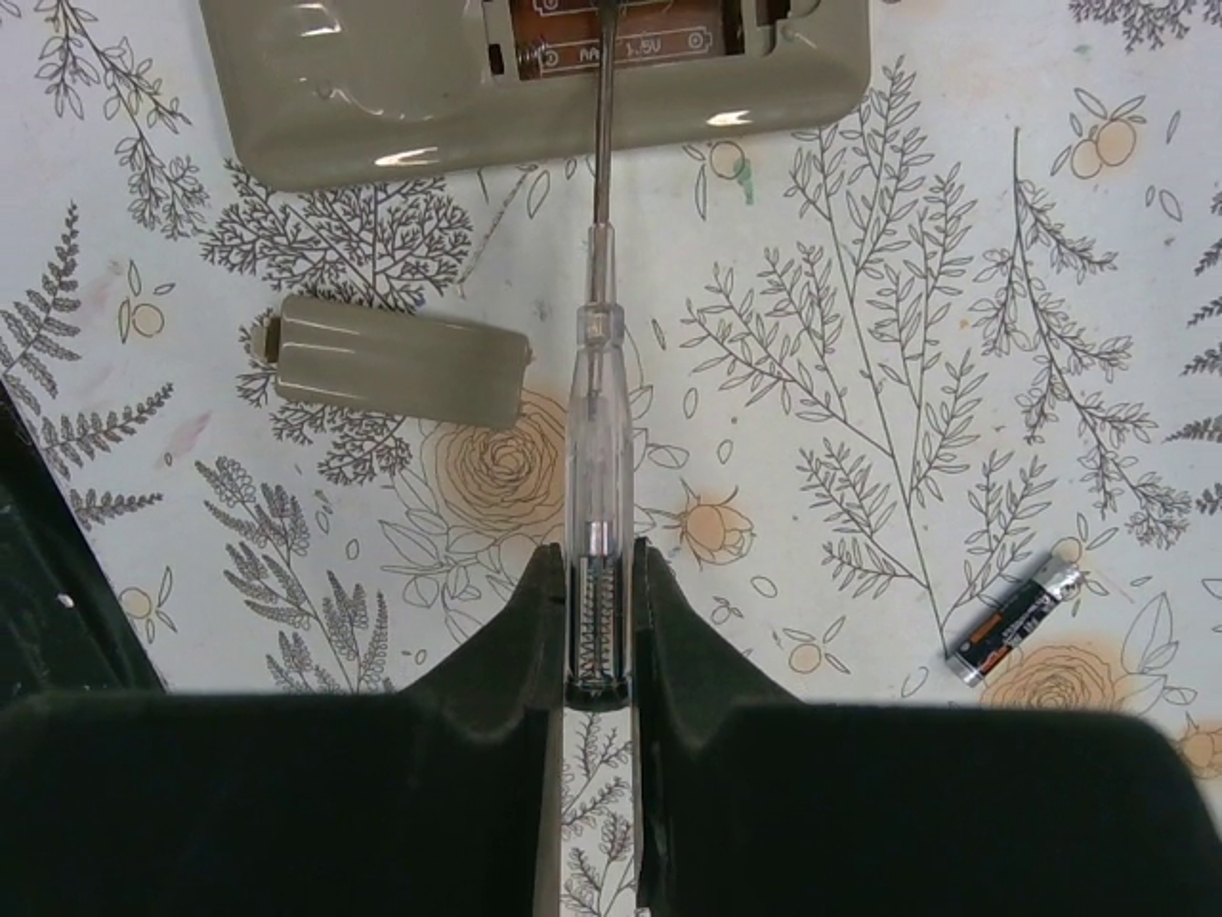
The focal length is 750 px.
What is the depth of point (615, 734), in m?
0.21
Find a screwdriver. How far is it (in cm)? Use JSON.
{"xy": [600, 415], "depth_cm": 13.1}
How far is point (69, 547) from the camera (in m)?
0.19
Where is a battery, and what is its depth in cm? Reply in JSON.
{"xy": [1058, 581], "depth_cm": 19.8}
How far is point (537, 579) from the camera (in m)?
0.12
